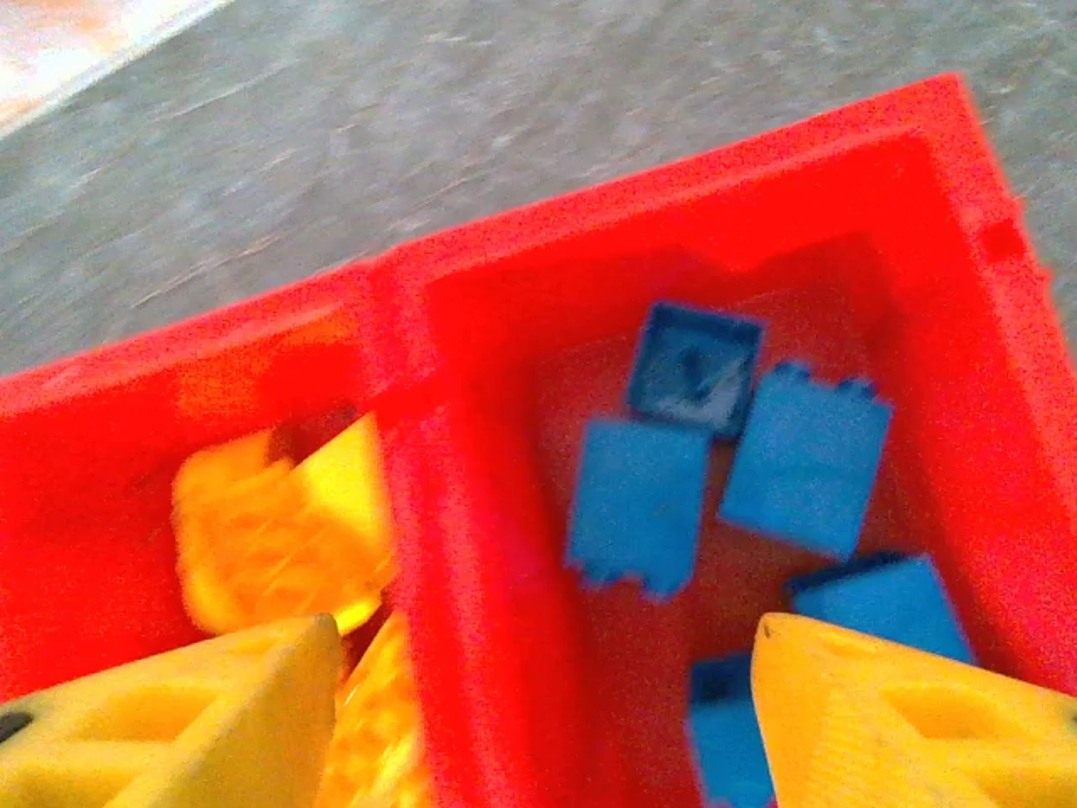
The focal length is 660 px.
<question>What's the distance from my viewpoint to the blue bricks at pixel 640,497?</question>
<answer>16.7 centimetres</answer>
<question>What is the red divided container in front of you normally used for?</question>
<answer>Storing and sorting small items</answer>
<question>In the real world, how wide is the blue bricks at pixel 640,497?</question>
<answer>3.2 centimetres</answer>
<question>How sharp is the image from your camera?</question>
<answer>Blurry and grainy</answer>
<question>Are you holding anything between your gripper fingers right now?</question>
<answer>No, your gripper fingers are open with nothing held between them.</answer>
